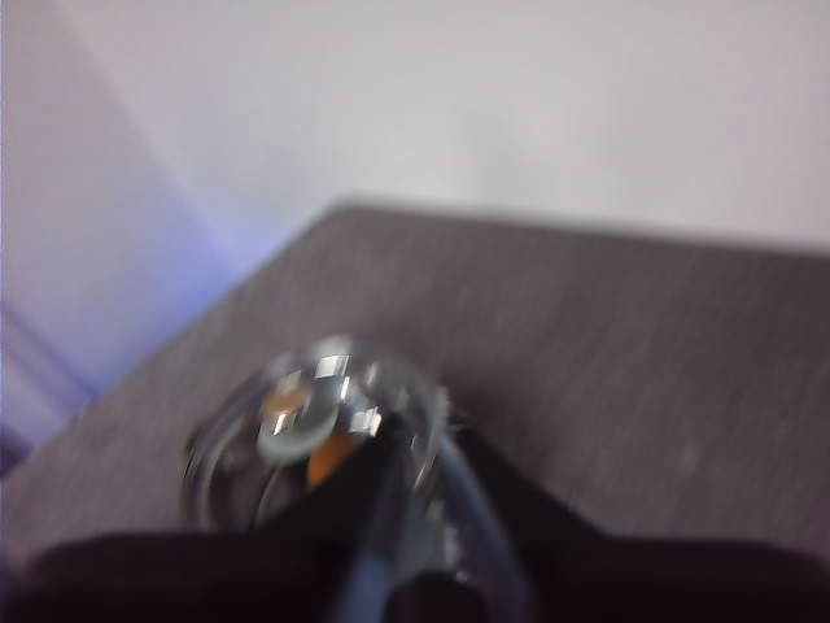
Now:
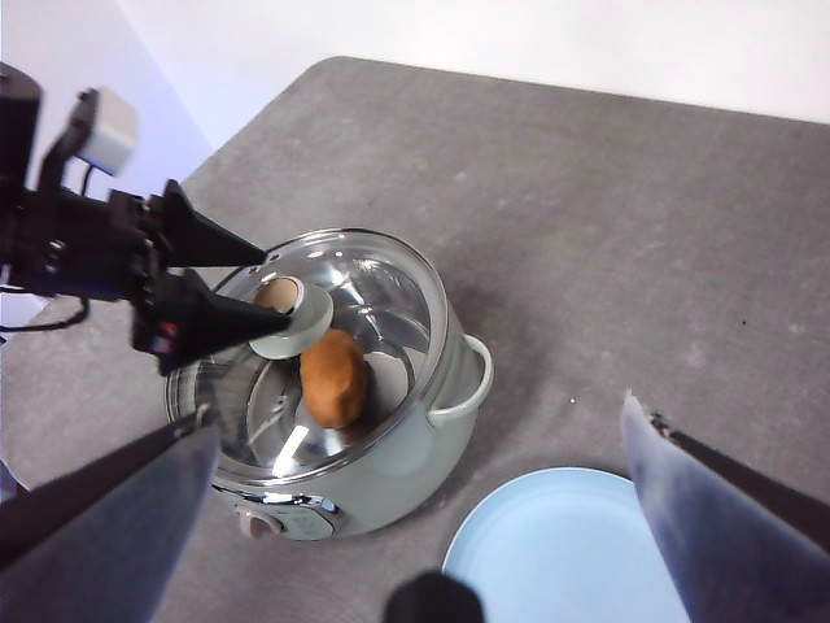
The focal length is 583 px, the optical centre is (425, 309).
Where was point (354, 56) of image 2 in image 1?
[369, 200]
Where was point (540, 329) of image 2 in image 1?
[538, 433]
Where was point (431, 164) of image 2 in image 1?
[436, 288]
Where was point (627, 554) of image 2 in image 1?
out of view
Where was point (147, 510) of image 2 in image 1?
on the gripper
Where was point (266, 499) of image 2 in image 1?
hidden
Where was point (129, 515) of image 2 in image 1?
on the gripper
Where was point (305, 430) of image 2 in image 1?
hidden
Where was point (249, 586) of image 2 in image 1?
out of view
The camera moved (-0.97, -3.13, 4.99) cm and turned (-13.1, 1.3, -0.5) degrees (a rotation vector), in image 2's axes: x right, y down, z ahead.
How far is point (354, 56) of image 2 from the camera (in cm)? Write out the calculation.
Same point in image 1: (369, 200)
Lens distortion: small
Corrected for the turn = (369, 200) rotated by (13.1, -1.3, 0.5) degrees = (353, 52)
Disparity in y = 52 − 56 = -4 px, too small to triangulate
Estimated depth ≈ 102.0 cm
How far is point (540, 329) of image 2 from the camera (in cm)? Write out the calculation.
Same point in image 1: (538, 433)
Lens distortion: small
Corrected for the turn = (538, 433) rotated by (13.1, -1.3, 0.5) degrees = (521, 299)
Disparity in y = 299 − 329 = -30 px
Pixels from centre = 299 − 309 = -10 px
Depth = (focal length × move down − pixels from centre × move ahead) / disparity = (583 × (-3.13) − (-10) × 4.99) / (-30) = (-1824.79 − (-49.9)) / (-30) = -1774.89 / (-30) = 59.2 cm
